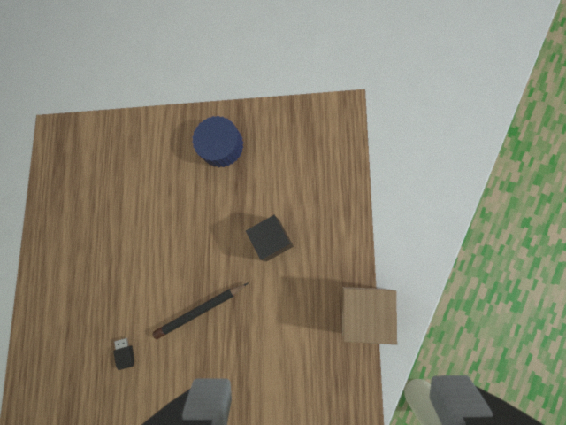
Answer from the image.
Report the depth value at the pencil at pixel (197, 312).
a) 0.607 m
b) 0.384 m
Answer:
b)
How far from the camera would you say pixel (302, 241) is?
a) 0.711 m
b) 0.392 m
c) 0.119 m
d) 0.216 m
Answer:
b)
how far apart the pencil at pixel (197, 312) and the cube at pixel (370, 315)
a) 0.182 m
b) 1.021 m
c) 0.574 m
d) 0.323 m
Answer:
a)
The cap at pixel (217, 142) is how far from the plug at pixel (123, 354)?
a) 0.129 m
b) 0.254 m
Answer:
b)
